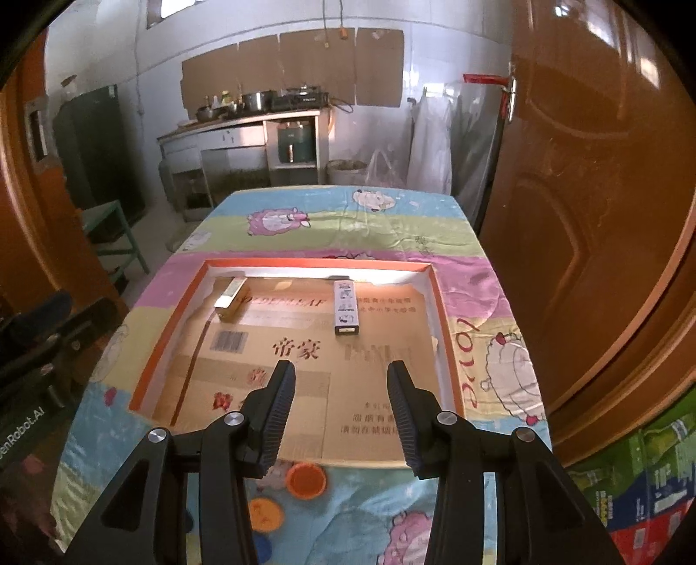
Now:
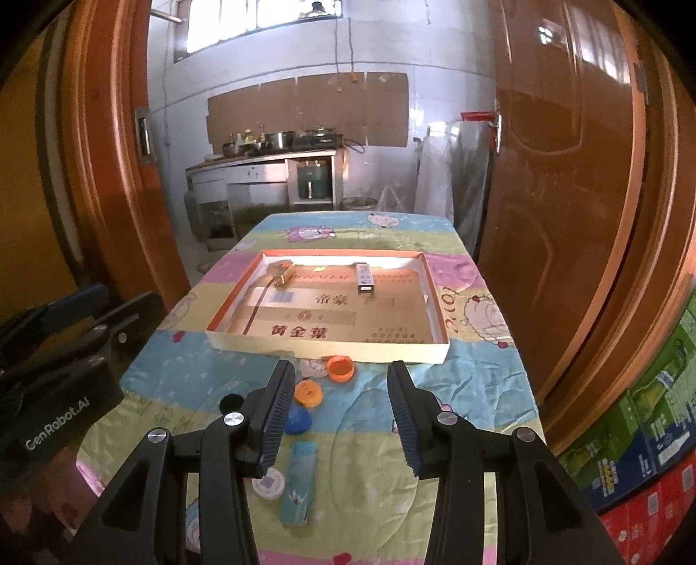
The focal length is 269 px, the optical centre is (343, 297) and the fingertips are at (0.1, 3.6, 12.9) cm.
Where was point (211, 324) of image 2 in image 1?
[138, 387]
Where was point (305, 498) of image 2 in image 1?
out of view
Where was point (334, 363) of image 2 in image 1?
[297, 471]
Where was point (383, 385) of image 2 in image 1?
[368, 505]
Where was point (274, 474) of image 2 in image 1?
out of view
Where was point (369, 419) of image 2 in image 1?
[346, 552]
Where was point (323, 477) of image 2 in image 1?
out of view
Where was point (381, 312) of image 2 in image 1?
[368, 372]
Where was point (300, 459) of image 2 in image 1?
out of view
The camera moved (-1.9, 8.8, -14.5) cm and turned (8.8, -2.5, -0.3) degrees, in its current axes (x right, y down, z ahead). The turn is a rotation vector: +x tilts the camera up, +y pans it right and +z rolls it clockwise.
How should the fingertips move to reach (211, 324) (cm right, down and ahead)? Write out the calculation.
Same point in image 1: (138, 387)
Lens distortion: too large to triangulate
Depth by eye ≈ 32.3 cm
Right of the camera ≈ -17.4 cm
Down from the camera ≈ 3.5 cm
Offset = (right, down, depth) − fingertips = (-17.4, 3.5, 32.3) − (0.1, 3.6, 12.9) = (-17.5, -0.1, 19.4) cm
Is that point where the fingertips would close? no
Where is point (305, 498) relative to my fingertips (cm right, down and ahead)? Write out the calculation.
Same point in image 1: out of view, so can't triangulate
Depth by eye ≈ 17.3 cm
Right of the camera ≈ -3.1 cm
Down from the camera ≈ 16.4 cm
Offset = (right, down, depth) − fingertips = (-3.1, 16.4, 17.3) − (0.1, 3.6, 12.9) = (-3.2, 12.8, 4.4) cm
Is that point where the fingertips would close? no
